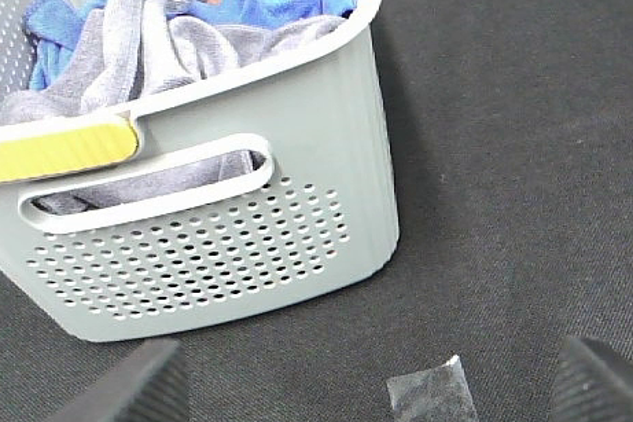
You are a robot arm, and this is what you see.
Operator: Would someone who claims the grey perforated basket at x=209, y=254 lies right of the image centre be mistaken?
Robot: yes
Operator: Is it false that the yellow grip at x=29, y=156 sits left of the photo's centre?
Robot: no
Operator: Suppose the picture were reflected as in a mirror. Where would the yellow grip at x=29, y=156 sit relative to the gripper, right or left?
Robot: right
